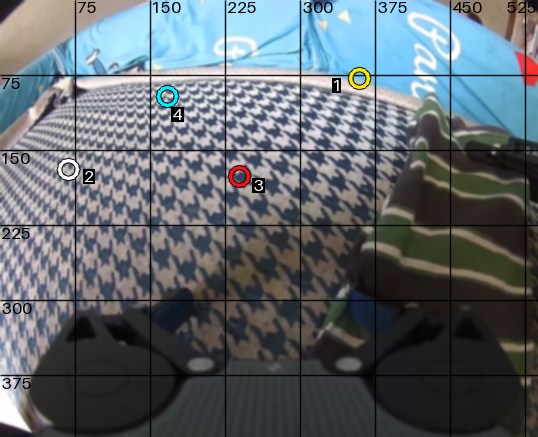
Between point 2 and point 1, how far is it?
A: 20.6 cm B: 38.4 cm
B: 38.4 cm
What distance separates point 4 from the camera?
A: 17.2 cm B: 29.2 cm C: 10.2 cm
B: 29.2 cm
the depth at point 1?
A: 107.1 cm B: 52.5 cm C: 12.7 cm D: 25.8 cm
D: 25.8 cm
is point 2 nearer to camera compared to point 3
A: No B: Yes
A: No
